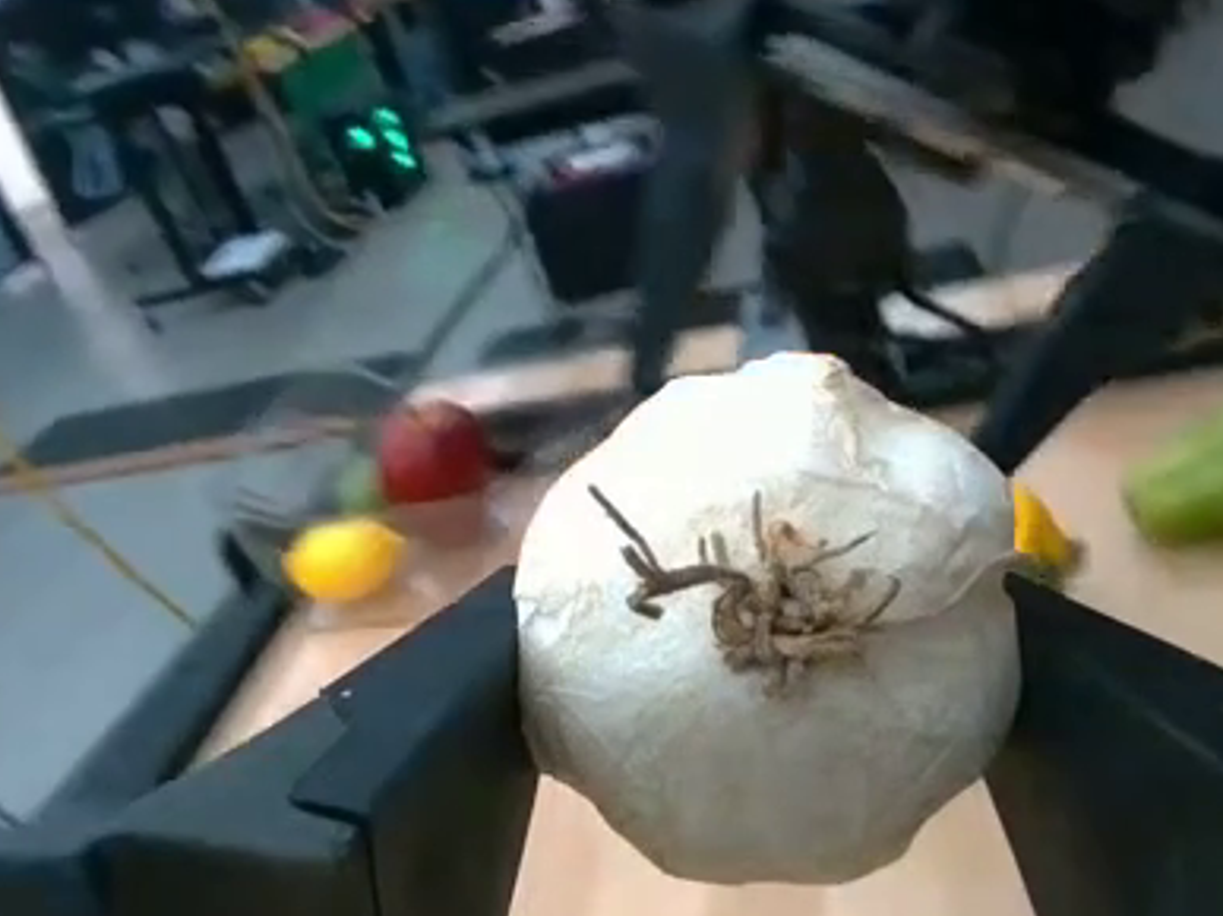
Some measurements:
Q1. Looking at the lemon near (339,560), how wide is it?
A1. 49 millimeters.

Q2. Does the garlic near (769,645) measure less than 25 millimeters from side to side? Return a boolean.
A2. False

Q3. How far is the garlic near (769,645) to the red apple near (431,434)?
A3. 576 millimeters.

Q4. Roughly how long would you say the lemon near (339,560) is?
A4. 71 millimeters.

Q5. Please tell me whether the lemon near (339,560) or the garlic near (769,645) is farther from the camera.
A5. The lemon.

